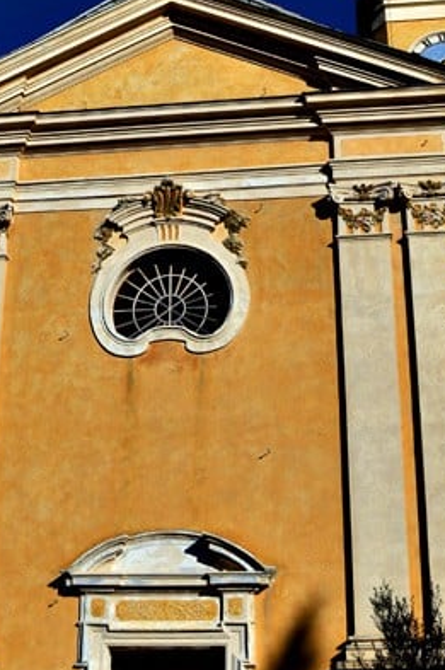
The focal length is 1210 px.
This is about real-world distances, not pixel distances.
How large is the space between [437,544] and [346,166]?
4629 millimetres

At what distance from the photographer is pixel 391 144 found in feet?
48.1

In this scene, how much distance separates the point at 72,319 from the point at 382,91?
4.63m

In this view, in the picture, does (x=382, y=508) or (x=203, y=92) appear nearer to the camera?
(x=382, y=508)

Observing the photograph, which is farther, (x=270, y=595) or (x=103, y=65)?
(x=103, y=65)

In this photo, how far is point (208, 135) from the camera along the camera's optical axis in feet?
48.9

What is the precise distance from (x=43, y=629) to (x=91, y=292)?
157 inches

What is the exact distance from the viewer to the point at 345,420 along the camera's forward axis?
1352 centimetres

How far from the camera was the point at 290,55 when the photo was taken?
15.3 meters

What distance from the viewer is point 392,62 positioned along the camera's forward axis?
14821 millimetres

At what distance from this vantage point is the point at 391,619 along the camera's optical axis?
11054 mm

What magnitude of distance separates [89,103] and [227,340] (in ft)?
12.9

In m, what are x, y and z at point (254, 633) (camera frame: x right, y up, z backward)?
(0.34, -3.13, -12.77)

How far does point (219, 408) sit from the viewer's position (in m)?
13.7

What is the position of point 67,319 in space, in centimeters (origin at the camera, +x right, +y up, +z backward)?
(-186, 18, -1447)

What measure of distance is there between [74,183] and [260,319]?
9.92 feet

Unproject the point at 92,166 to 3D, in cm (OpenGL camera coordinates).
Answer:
(-164, 213, -1524)

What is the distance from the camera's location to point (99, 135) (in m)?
15.2

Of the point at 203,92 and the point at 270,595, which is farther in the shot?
the point at 203,92

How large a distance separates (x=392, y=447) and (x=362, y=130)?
397cm

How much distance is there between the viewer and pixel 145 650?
13.0 m
